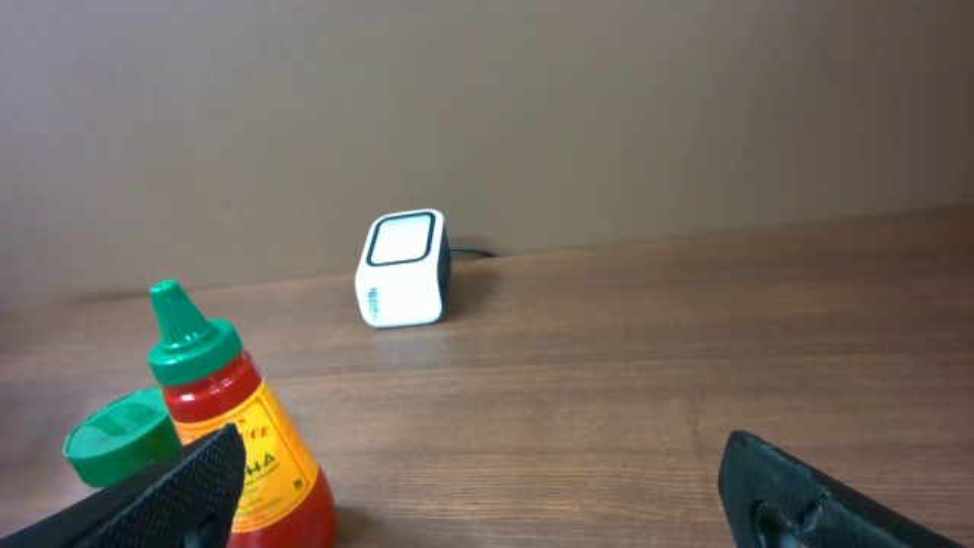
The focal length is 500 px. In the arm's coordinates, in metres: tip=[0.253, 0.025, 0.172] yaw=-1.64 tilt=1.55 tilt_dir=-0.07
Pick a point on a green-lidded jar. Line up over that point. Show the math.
Green-lidded jar: at (124, 439)
Where the gripper would land: below the image
Gap right in the image ≈ -0.237 m
Gap up in the image ≈ 0.150 m
Image right, in the arm's axes = (cos(yaw), sin(yaw)) = (cos(-1.64), sin(-1.64)) = (-0.069, -0.998)
Image up, in the arm's axes = (-sin(yaw), cos(yaw)) = (0.998, -0.069)
Move = gap right × image right + gap up × image up = -0.237 × (-0.069, -0.998) + 0.150 × (0.998, -0.069) = (0.166, 0.226) m
Target = tip + move = (0.253, 0.025) + (0.166, 0.226) = (0.419, 0.251) m
Length of the move = √(0.166² + 0.226²) = 0.280 m
Lined up already (within 0.02 m)? 0.280 ≥ 0.02, so no
